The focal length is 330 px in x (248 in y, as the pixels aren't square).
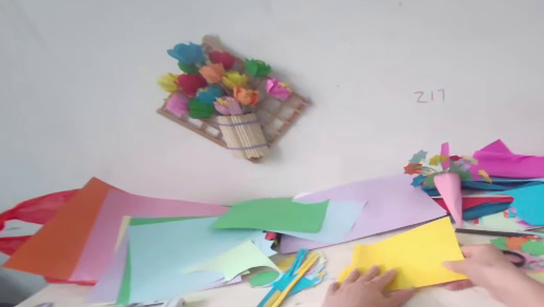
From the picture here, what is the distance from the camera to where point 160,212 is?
71.3 cm

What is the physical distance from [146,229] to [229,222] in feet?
0.452

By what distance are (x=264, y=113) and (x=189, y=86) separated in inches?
5.47

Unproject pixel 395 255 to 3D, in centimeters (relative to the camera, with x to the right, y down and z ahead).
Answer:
(17.1, 19.5, 44.2)

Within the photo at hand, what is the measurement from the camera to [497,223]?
439 mm

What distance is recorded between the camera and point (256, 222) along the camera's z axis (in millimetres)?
665

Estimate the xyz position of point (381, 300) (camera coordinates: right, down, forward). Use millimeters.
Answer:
(105, 202, 303)

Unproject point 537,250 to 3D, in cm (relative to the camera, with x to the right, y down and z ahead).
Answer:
(35.0, 16.0, 34.3)

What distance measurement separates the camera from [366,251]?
48.3 centimetres

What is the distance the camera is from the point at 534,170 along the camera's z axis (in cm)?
54.6

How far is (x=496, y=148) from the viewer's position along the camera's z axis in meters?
0.671

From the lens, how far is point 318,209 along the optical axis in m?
0.665

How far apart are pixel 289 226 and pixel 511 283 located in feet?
1.432

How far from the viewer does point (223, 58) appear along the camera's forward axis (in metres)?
0.753

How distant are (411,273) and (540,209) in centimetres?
27.1

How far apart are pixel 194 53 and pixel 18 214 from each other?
44.1cm

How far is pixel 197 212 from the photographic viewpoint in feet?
2.397
